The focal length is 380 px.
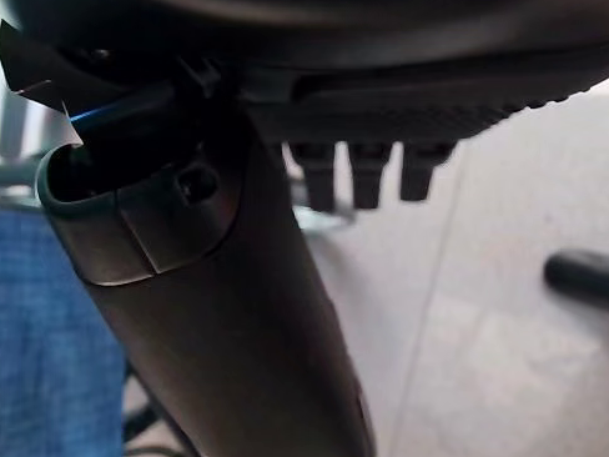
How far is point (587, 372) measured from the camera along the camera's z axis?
0.523 m

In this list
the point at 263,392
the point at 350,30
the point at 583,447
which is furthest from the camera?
the point at 583,447

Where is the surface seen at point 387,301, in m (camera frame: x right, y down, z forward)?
(0.151, 0.133, 0.673)

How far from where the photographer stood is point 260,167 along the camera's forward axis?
6.4 cm

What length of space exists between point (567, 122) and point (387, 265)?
353mm

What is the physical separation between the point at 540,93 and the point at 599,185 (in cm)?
64.2

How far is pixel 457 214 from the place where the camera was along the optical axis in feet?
2.081

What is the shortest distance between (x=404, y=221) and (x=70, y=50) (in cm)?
64.6

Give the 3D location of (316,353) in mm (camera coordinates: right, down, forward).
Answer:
(2, 24, 71)

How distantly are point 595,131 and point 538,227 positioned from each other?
0.162 meters

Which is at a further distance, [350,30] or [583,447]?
[583,447]

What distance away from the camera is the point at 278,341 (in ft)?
0.218

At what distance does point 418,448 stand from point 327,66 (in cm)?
72.2

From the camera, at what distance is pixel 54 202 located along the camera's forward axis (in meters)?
0.056

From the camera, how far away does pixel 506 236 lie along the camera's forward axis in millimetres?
600

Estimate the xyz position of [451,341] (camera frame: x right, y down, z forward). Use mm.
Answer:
(248, 191, 618)

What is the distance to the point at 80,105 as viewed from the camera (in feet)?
0.186

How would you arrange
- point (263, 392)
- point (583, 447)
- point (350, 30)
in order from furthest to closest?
point (583, 447), point (263, 392), point (350, 30)

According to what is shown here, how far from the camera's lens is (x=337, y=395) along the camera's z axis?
7.7 cm

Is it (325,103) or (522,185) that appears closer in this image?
(325,103)

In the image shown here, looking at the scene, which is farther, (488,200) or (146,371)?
(488,200)

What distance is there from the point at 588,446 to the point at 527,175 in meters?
0.415

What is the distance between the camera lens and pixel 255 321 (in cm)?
6.4
